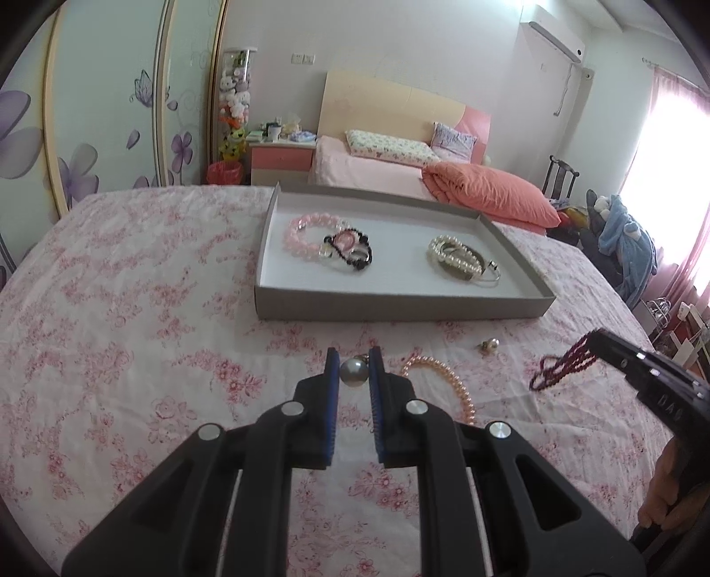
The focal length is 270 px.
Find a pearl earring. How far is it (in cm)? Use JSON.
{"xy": [353, 372], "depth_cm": 11.8}
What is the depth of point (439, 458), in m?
0.054
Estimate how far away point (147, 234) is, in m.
0.259
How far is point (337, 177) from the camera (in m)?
1.302
